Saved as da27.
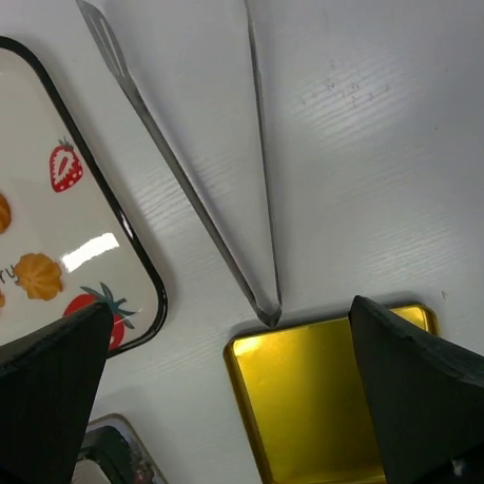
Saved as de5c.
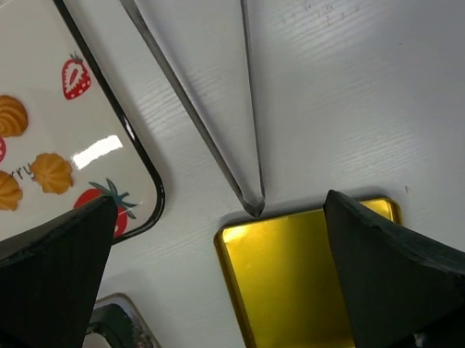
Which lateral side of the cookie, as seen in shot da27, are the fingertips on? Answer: right
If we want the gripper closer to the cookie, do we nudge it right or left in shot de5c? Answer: left
